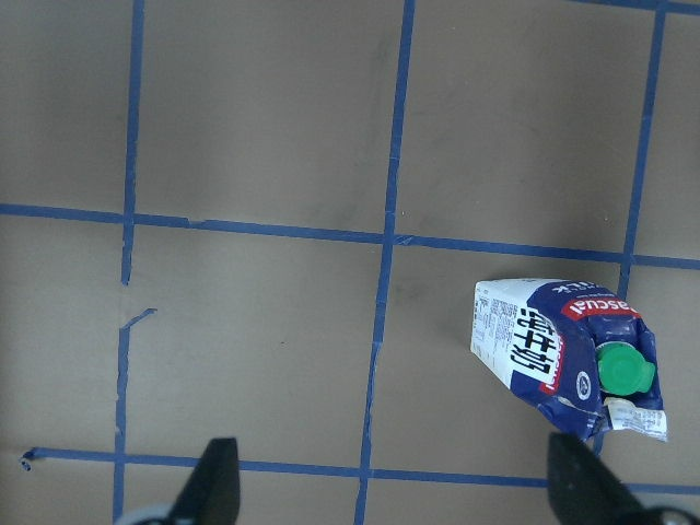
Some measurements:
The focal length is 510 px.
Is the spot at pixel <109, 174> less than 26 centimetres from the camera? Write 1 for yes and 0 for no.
0
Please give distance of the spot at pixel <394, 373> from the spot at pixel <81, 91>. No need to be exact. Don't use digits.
forty centimetres
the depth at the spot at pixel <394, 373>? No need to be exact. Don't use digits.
fifty-one centimetres
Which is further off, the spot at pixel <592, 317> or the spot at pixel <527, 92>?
the spot at pixel <527, 92>
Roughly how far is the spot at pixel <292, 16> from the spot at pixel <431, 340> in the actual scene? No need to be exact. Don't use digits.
thirty-three centimetres
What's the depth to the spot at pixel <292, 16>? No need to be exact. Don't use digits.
forty-six centimetres
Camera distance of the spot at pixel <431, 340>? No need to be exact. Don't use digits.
fifty-one centimetres
